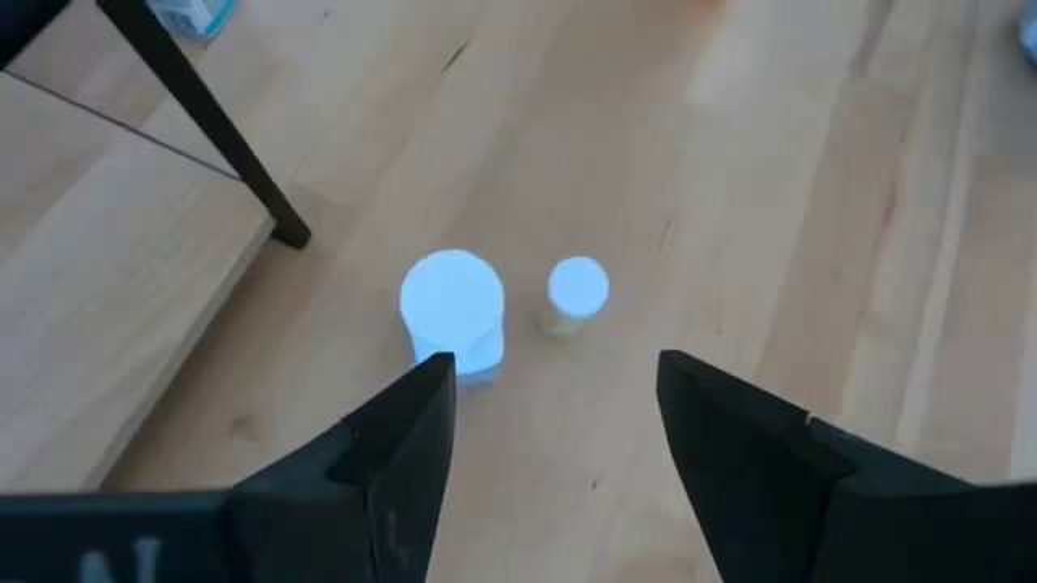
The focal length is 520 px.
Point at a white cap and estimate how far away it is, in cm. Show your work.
Position in the image: (577, 282)
Endpoints: (548, 288), (608, 288)
Size in the image = 608 - 548 = 60 px
Physical size ≈ 2.6 cm
Depth = focal length * physical size / size in the image = 520 * 2.6 / 60 = 22.5 cm
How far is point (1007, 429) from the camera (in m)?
0.28
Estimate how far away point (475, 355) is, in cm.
20.5
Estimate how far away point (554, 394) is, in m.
0.27
